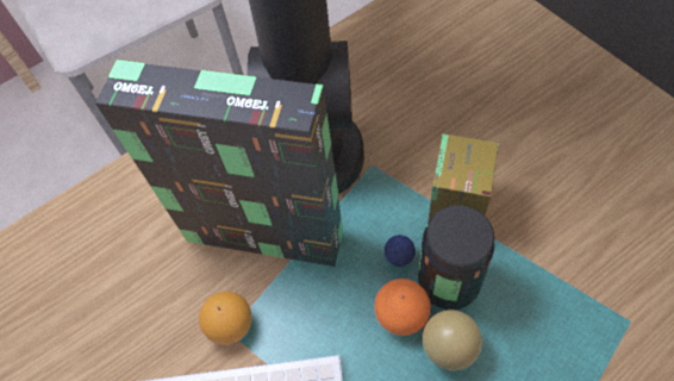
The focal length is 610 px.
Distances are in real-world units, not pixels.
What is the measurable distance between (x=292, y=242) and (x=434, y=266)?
0.600ft

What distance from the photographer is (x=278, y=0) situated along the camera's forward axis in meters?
0.587

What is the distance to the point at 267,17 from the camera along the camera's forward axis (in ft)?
1.996

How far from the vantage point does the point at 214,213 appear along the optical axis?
0.723m

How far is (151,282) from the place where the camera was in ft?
2.619

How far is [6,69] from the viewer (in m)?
1.979

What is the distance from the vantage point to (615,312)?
2.414 ft

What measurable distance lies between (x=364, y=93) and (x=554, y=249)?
13.94 inches

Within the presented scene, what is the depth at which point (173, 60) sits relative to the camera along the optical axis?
2.009m

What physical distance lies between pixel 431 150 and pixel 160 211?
0.388 m

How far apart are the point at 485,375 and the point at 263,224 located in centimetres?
31.0

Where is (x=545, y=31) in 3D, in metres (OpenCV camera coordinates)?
(0.330, -0.251, 0.963)

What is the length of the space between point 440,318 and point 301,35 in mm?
343

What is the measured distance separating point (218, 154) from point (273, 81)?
9.4 centimetres

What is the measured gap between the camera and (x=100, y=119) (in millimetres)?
1565

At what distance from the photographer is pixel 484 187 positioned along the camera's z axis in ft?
2.293

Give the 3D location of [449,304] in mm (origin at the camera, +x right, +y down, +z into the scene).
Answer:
(133, 134, 729)

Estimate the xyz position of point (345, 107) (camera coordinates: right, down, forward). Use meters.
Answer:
(0.010, -0.094, 0.692)
